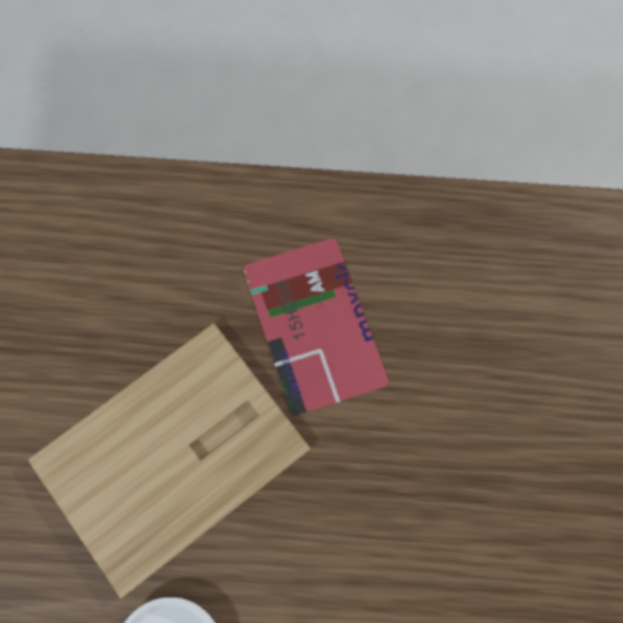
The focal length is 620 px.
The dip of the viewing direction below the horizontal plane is 75°.
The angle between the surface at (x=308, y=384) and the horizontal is 0°.
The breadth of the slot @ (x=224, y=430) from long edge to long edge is 10mm.
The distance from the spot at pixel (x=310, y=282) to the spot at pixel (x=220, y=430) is 93mm.
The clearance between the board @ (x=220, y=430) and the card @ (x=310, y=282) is 4mm.
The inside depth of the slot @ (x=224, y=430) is 6mm.
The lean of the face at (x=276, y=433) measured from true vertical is 90°.
